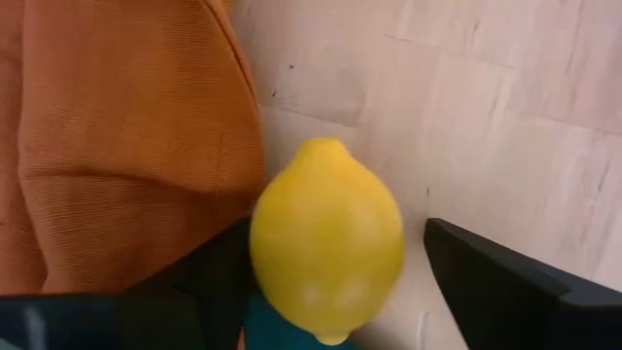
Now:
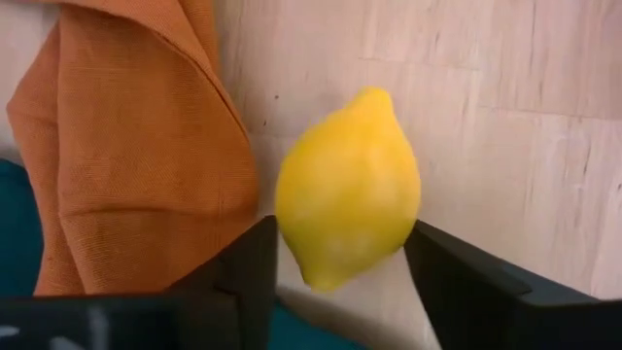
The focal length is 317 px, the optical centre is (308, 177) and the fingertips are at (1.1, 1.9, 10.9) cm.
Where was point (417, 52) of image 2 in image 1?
[452, 39]
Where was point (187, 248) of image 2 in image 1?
[174, 228]
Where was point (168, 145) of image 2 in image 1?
[161, 105]
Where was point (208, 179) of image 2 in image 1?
[206, 151]
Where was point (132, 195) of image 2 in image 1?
[112, 160]
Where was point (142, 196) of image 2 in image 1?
[123, 162]
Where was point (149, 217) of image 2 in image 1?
[130, 187]
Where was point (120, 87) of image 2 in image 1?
[107, 26]
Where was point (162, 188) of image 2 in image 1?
[149, 155]
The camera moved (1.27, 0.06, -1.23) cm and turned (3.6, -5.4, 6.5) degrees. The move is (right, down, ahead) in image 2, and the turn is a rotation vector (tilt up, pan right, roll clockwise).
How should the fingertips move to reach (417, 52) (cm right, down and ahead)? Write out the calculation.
Same point in image 1: (452, 39)
Lens distortion: small
Without the rotation = (452, 39) rotated by (-3.6, 5.4, -6.5) degrees = (469, 39)
Parallax in x = 469 - 417 = 52 px
Pixels from centre = 469 - 308 = 161 px
Depth = (focal length * move right - pixels from centre * move ahead) / parallax = (317 * 1.27 - 161 * (-1.23)) / 52 = (402.59 - (-198.03)) / 52 = 600.62 / 52 = 11.6 cm
Right of the camera = (x - centre x) * depth / focal length = (417 - 308) * 11.6 / 317 = 4.0 cm
Down from the camera = (y - centre y) * depth / focal length = (52 - 177) * 11.6 / 317 = -4.6 cm
Offset = (right, down, depth) - fingertips = (4.0, -4.6, 11.6) - (1.1, 1.9, 10.9) = (2.9, -6.5, 0.7) cm
Would closing now pinch that exact spot? no
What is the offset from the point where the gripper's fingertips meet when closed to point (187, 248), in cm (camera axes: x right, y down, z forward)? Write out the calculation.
Same point in image 1: (174, 228)
Lens distortion: small
Without the rotation = (174, 228) rotated by (-3.6, 5.4, -6.5) degrees = (214, 260)
Parallax in x = 214 - 187 = 27 px
Pixels from centre = 214 - 308 = -94 px
Depth = (focal length * move right - pixels from centre * move ahead) / parallax = (317 * 1.27 - (-94) * (-1.23)) / 27 = (402.59 - 115.62) / 27 = 286.97 / 27 = 10.6 cm
Right of the camera = (x - centre x) * depth / focal length = (187 - 308) * 10.6 / 317 = -4.0 cm
Down from the camera = (y - centre y) * depth / focal length = (248 - 177) * 10.6 / 317 = 2.4 cm
Offset = (right, down, depth) - fingertips = (-4.0, 2.4, 10.6) - (1.1, 1.9, 10.9) = (-5.1, 0.5, -0.3) cm
Would closing now pinch that exact spot? no
